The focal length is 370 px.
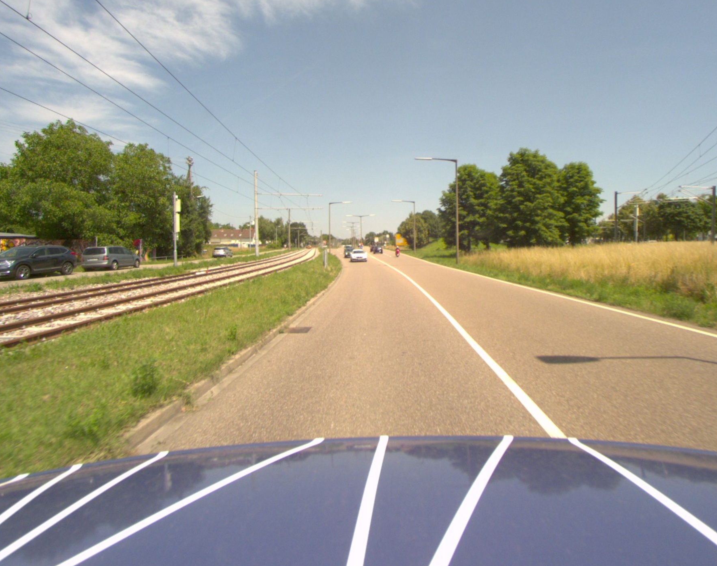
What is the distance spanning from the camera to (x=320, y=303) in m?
11.9

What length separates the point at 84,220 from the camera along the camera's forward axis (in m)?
34.4

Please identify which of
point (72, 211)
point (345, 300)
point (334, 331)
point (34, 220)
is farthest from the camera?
point (34, 220)

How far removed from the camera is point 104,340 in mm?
5947

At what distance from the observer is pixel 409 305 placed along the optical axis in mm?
11222

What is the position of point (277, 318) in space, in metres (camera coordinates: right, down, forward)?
(-1.73, 0.77, 8.35)

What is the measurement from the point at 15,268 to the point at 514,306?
2219cm

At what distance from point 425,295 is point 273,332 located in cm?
728

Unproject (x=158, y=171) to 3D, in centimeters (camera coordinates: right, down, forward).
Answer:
(-2052, -1169, 3899)

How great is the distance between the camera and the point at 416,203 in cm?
5862

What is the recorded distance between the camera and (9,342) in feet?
24.7

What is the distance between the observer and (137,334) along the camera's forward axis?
20.6 ft

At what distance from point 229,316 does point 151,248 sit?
37.2 meters

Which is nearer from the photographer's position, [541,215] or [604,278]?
[604,278]

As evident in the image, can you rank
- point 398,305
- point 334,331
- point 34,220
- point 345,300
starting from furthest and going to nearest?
point 34,220
point 345,300
point 398,305
point 334,331

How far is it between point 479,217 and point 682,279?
31702 millimetres

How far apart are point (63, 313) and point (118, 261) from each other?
17.7 m

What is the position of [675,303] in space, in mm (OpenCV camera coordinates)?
(6992, 444, 7638)

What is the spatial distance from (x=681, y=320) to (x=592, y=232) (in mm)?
34743

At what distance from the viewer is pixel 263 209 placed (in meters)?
43.0

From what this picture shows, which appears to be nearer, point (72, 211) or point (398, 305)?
point (398, 305)

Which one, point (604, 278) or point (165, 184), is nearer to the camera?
point (604, 278)

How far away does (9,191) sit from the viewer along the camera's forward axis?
104 ft
